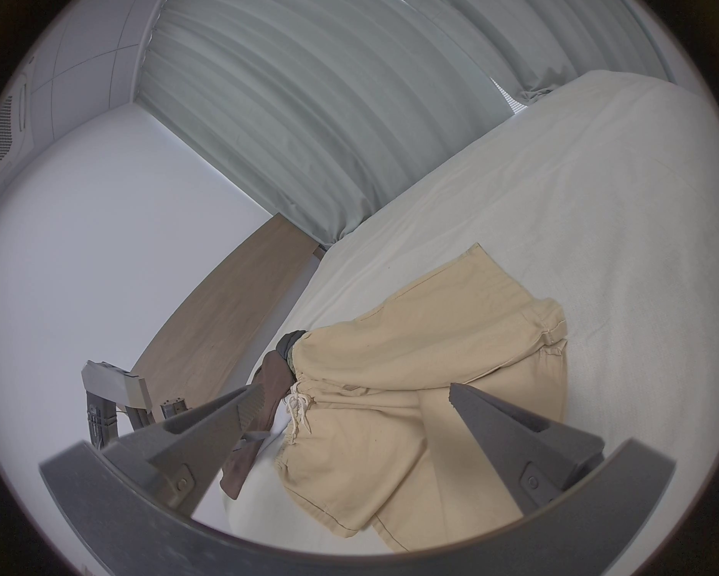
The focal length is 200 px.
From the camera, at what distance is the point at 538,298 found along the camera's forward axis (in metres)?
0.17

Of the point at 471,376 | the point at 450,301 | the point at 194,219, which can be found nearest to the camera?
the point at 471,376

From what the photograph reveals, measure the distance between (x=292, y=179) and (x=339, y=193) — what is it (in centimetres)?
34.2

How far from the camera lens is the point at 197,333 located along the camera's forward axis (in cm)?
76.8

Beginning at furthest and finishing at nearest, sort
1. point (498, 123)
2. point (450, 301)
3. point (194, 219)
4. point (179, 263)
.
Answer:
point (194, 219) → point (179, 263) → point (498, 123) → point (450, 301)

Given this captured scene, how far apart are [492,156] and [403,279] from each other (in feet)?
1.65

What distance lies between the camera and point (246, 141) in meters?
1.00

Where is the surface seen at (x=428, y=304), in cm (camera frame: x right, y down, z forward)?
(11.2, 2.6, 31.2)

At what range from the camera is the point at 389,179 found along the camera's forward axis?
40.23 inches

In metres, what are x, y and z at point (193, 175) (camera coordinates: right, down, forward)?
(-1.195, -0.806, 1.038)

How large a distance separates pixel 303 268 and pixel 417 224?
93.6 centimetres

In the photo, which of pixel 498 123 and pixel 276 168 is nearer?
pixel 498 123

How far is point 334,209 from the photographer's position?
48.82 inches

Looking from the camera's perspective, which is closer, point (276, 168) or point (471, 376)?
point (471, 376)

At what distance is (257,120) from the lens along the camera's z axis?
88.9cm

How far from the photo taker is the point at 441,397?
0.17m

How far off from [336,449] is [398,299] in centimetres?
27.8

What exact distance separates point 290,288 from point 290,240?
356 mm

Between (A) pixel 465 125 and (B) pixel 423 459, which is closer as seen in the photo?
(B) pixel 423 459

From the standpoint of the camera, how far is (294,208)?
4.313 ft

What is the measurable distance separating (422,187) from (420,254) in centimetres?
53.3

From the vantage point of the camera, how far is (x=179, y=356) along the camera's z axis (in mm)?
674

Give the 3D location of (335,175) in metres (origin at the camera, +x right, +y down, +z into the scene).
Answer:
(-0.140, -0.657, 1.067)
